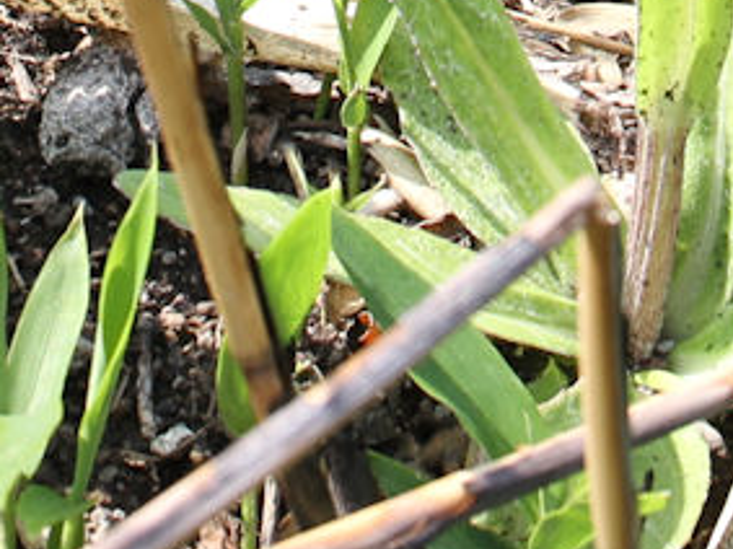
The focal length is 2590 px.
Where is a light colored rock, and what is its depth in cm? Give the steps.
Location: (91, 115)
Edge pixels: (76, 172), (110, 47)
Size in pixels = sqrt((110 - 76)**2 + (172 - 47)**2) = 130 px
Real size ~ 2.5 cm
Distance = focal length * real size / size in pixels = 2590 * 2.5 / 130 = 49.8 cm
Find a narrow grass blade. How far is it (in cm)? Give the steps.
Location: (115, 319)
Edge pixels: (76, 495), (154, 159)
Size in pixels = sqrt((154 - 76)**2 + (495 - 159)**2) = 345 px
Real size ~ 5.4 cm
Distance = focal length * real size / size in pixels = 2590 * 5.4 / 345 = 40.5 cm
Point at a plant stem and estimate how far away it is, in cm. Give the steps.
Location: (654, 234)
Edge pixels: (641, 358), (664, 123)
Size in pixels = sqrt((664 - 641)**2 + (358 - 123)**2) = 236 px
Real size ~ 4.2 cm
Distance = focal length * real size / size in pixels = 2590 * 4.2 / 236 = 46.1 cm
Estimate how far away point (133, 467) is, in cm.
46.5
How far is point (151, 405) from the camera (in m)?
0.473
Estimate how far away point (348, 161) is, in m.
0.507
